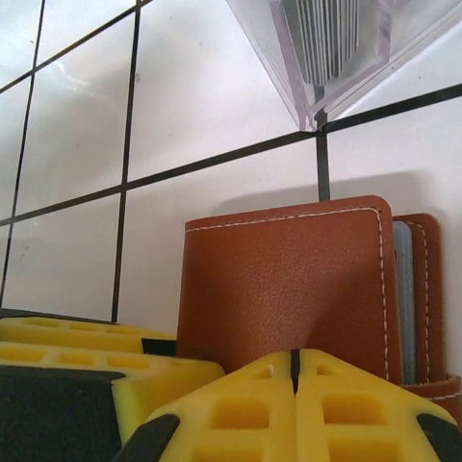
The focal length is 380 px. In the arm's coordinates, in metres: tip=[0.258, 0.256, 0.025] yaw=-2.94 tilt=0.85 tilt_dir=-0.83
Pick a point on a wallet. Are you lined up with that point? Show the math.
Wallet: at (295, 276)
Going straight down, the gripper lands at: (332, 367)
Offset right in the image ≈ -0.001 m
Offset up in the image ≈ 0.025 m
Image right, in the arm's axes = (cos(yaw), sin(yaw)) = (cos(-2.94), sin(-2.94)) = (-0.980, -0.200)
Image up, in the arm's axes = (-sin(yaw), cos(yaw)) = (0.200, -0.980)
Move = offset right * image right + offset up * image up = -0.001 * (-0.980, -0.200) + 0.025 * (0.200, -0.980) = (0.006, -0.024) m
Target = tip + move = (0.258, 0.256) + (0.006, -0.024) = (0.264, 0.232) m
Distance to move = sqrt(0.006^2 + (-0.024)^2) = 0.025 m
Lined up (within 0.02 m)? 0.025 >= 0.02, so no
